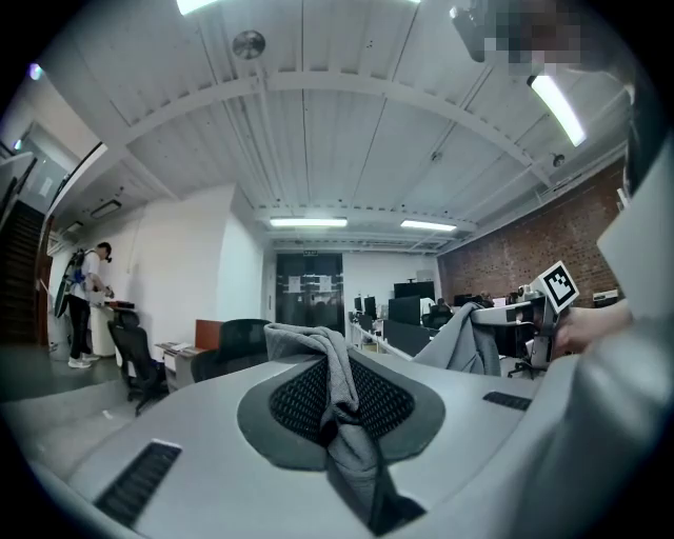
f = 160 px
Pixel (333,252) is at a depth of 184.3 in.
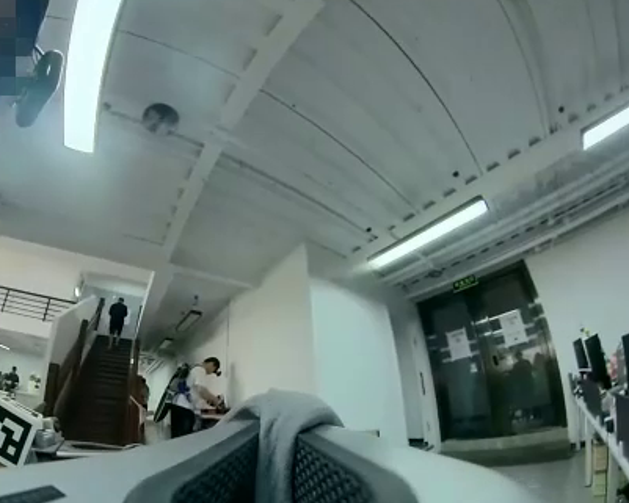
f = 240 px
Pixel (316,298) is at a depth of 93.4 in.
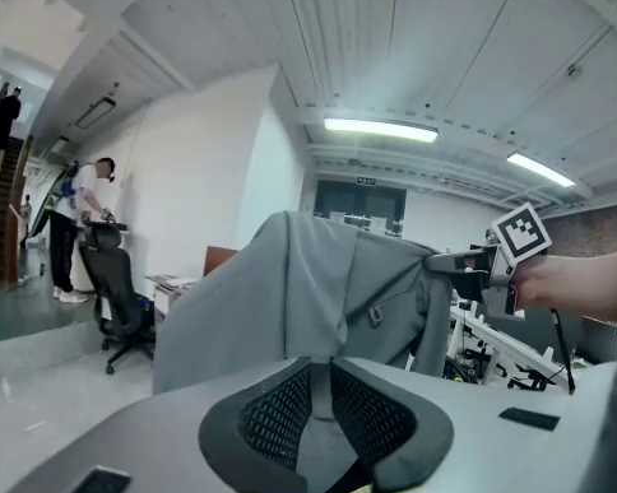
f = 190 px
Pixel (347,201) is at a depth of 162.1 in.
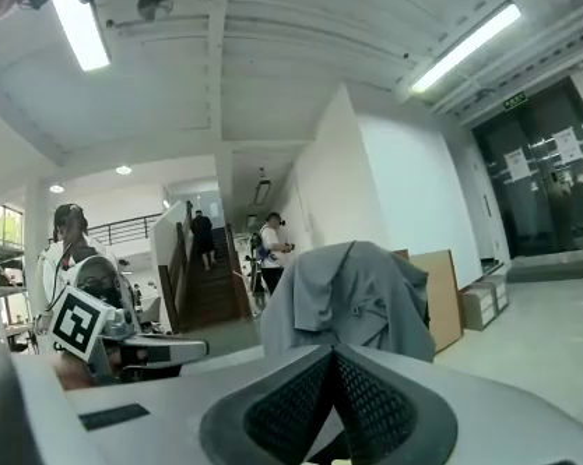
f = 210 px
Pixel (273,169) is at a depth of 159.7 in.
